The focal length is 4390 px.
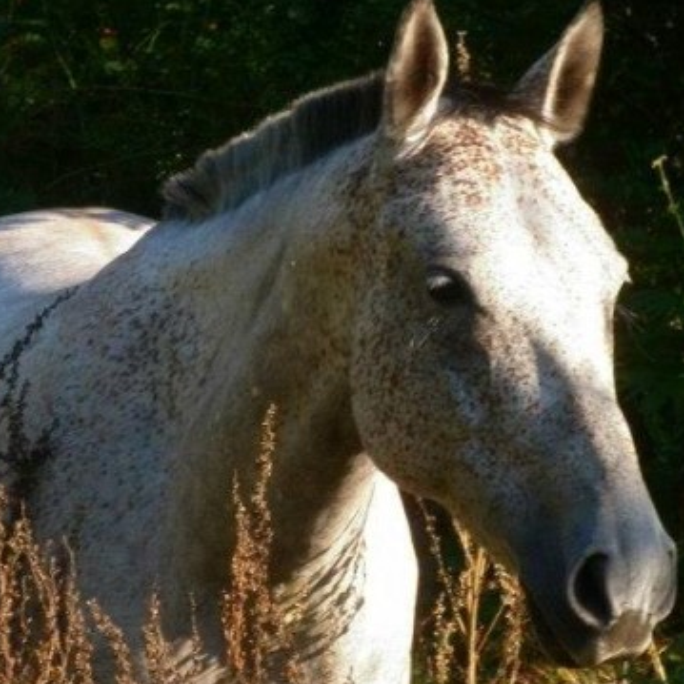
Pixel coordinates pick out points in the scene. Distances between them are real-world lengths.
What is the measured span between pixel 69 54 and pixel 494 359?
29.8 ft

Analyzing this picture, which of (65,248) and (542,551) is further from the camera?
(65,248)

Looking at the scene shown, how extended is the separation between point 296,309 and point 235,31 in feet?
24.1

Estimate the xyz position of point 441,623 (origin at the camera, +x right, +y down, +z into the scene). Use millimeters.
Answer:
(161, 459, 7150)

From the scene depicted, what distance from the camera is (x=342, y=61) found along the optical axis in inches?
549

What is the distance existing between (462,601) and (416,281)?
92 centimetres

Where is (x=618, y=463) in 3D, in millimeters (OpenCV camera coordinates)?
(378, 167, 6005)

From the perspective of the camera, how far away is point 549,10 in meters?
13.8

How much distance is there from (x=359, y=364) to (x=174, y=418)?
110 centimetres

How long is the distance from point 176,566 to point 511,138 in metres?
1.09

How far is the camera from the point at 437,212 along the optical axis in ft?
21.4

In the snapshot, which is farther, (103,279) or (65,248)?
(65,248)

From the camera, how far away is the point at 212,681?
7320mm

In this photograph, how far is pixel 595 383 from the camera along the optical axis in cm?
621

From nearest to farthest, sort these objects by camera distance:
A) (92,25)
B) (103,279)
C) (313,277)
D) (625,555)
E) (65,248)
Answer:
(625,555) < (313,277) < (103,279) < (65,248) < (92,25)

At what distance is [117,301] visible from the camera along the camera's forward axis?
8300 millimetres

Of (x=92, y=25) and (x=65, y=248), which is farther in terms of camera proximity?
(x=92, y=25)

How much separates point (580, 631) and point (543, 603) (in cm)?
11

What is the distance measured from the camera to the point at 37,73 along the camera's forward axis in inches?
587

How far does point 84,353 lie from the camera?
828 centimetres

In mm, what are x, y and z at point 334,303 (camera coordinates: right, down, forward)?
(-12, -60, 6957)

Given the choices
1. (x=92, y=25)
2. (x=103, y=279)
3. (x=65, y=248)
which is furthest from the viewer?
(x=92, y=25)

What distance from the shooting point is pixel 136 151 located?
14.7 meters
